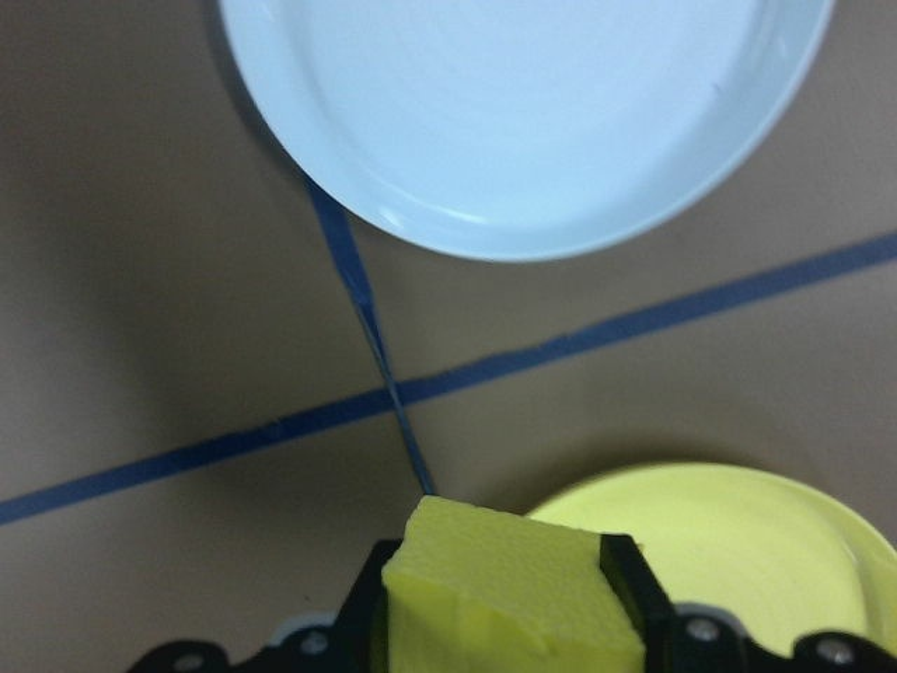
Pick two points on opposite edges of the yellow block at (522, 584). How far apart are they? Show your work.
Real size ≈ 4.7 cm
Opposite edges: (383, 584), (610, 584)
Apparent size = 610 - 383 = 227 px
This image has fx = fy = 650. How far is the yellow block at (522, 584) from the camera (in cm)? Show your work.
Distance = focal length × real size / apparent size = 650 × 4.7 / 227 = 13.5 cm
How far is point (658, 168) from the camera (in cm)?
22.8
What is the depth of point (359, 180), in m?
0.232
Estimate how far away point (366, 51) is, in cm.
22.4
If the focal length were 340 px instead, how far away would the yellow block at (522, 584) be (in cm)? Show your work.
Distance = focal length × real size / apparent size = 340 × 4.7 / 227 = 7.0 cm
